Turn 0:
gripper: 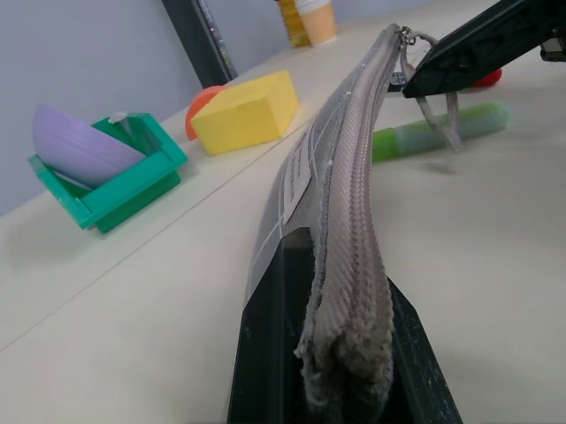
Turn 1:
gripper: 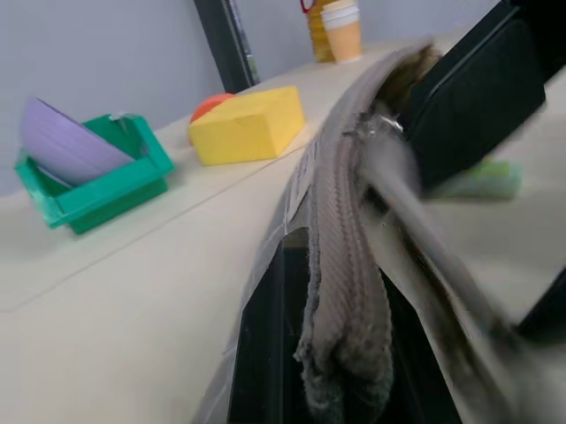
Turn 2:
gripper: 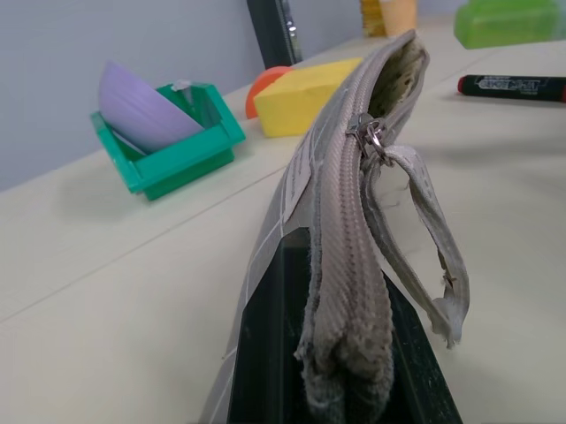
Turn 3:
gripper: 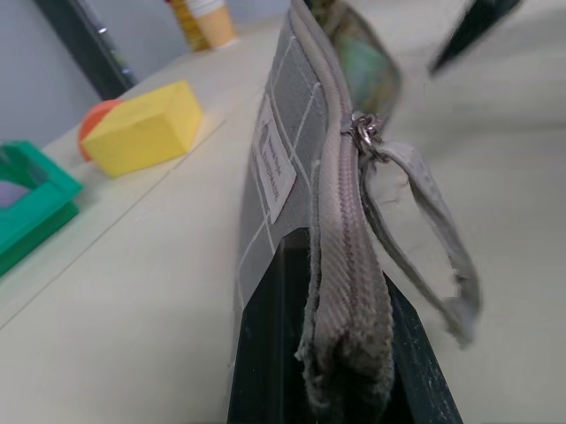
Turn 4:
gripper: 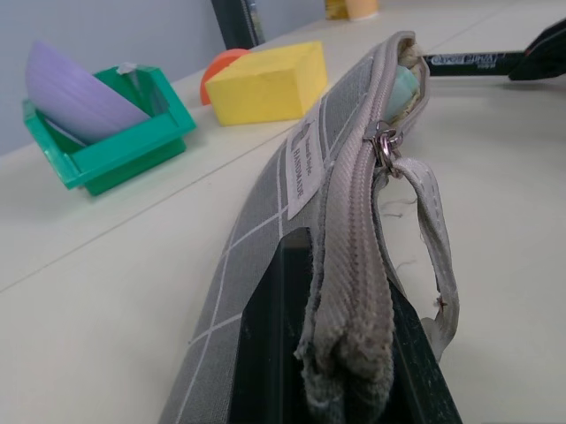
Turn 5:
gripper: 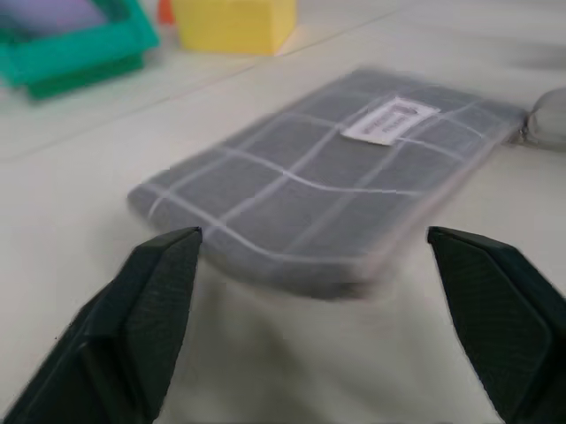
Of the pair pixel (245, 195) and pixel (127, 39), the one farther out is pixel (127, 39).
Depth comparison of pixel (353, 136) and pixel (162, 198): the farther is pixel (353, 136).
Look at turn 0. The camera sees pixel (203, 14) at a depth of 36.8 inches.
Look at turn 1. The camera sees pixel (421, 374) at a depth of 2.3 inches.
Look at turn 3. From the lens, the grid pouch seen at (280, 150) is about 5.4 inches away.
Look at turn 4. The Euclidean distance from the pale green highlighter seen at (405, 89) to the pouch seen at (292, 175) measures 2.1 inches.
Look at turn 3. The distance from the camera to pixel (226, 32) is 27.2 inches.
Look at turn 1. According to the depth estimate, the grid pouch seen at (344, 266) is 2.4 inches from the camera.
